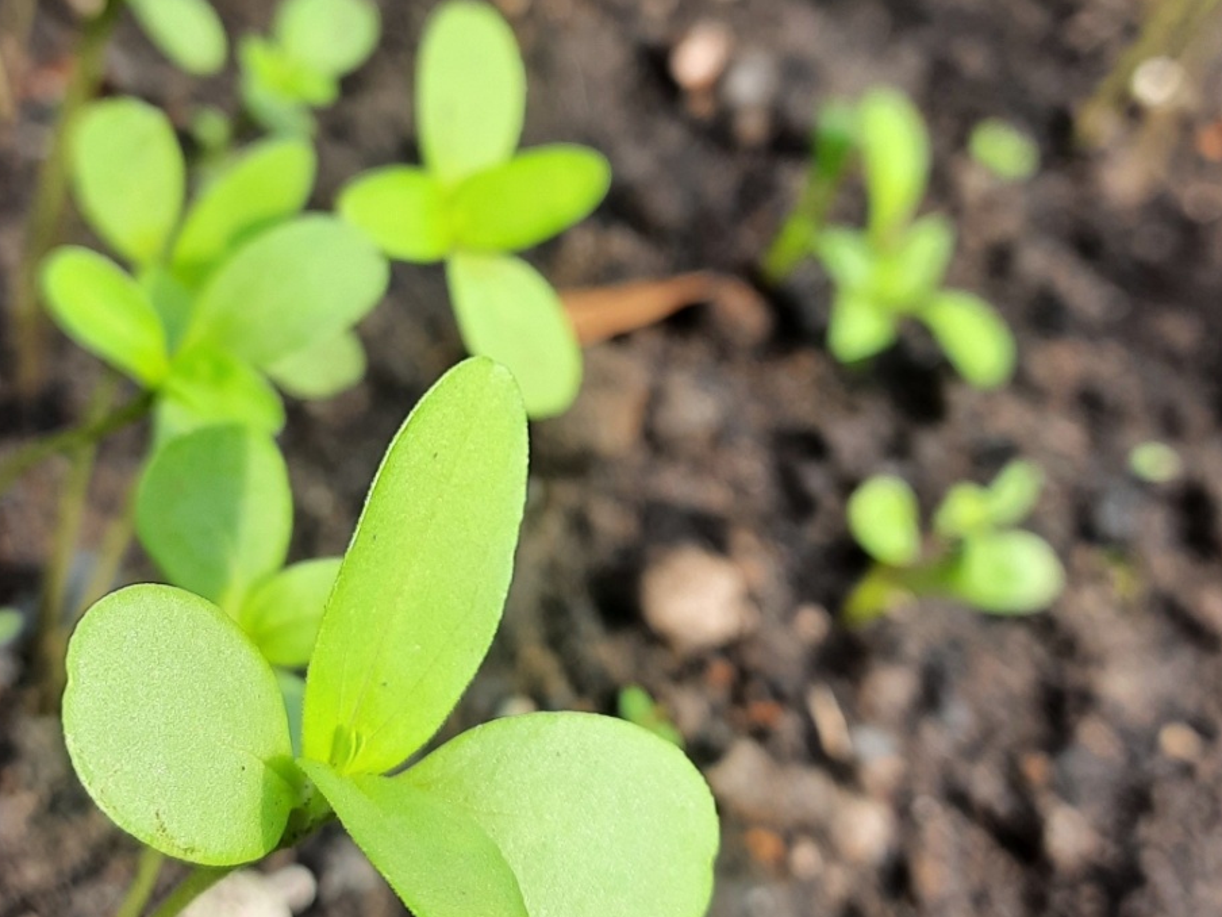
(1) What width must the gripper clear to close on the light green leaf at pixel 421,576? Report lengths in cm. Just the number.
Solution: 0.7
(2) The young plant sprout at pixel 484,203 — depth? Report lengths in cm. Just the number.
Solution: 11.7
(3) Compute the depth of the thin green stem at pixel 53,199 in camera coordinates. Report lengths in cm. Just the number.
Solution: 13.9
